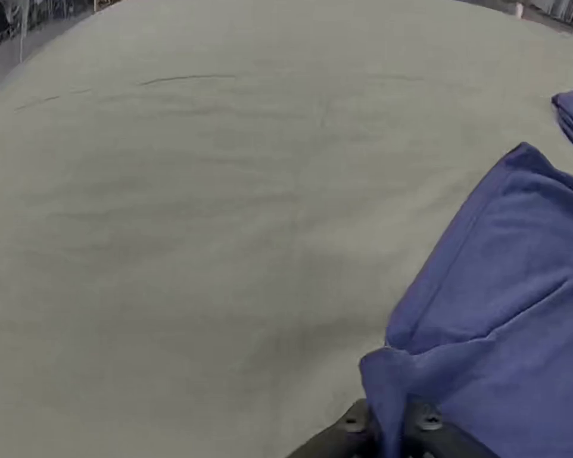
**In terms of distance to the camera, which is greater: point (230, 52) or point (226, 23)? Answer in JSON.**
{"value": "point (226, 23)"}

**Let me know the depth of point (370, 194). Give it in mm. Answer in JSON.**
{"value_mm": 256}

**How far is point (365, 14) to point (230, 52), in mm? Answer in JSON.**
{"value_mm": 362}

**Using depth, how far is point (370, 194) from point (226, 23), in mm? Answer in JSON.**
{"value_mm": 563}

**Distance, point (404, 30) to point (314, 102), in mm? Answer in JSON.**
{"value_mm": 383}

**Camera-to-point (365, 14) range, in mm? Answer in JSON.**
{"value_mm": 648}

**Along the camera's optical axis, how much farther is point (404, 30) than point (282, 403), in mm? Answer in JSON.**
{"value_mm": 410}

